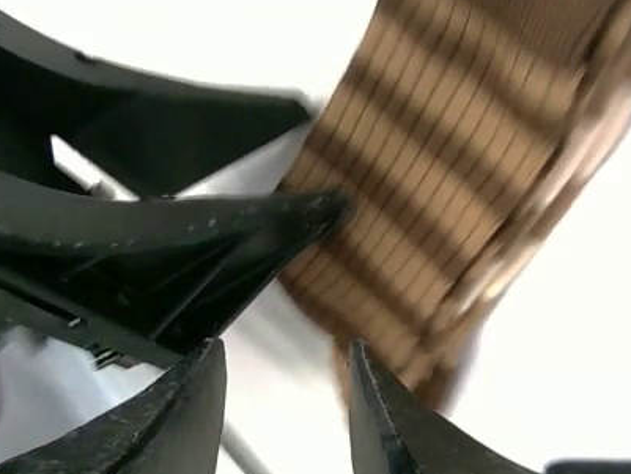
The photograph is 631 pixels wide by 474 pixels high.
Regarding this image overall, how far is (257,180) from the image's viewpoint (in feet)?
0.871

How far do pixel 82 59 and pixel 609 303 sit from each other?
0.182 m

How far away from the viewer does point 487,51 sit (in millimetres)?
186

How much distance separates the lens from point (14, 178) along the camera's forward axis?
0.154 meters

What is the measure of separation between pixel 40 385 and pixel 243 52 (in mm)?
311

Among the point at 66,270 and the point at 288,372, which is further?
the point at 288,372

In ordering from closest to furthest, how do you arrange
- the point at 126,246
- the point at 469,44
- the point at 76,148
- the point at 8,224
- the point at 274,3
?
1. the point at 8,224
2. the point at 126,246
3. the point at 469,44
4. the point at 76,148
5. the point at 274,3

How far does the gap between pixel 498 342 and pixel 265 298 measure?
11.0 cm

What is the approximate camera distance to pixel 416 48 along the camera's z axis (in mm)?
201

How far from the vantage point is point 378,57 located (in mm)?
211

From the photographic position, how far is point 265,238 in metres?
0.204

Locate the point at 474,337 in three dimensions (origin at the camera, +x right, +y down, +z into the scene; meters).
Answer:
(0.054, 0.035, 0.211)

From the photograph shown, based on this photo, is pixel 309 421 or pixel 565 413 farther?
pixel 309 421

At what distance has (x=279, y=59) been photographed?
0.253 metres

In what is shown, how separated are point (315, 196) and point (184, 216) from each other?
0.046 meters

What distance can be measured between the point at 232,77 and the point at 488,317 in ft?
0.489

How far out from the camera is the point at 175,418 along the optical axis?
3.79 inches

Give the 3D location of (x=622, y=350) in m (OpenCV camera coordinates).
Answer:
(0.090, 0.033, 0.180)

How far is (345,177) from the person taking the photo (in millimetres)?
223

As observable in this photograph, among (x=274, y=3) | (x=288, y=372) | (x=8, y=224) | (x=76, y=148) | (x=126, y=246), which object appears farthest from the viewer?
(x=288, y=372)

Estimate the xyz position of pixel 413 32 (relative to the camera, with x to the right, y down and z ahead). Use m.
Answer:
(0.031, -0.065, 0.201)
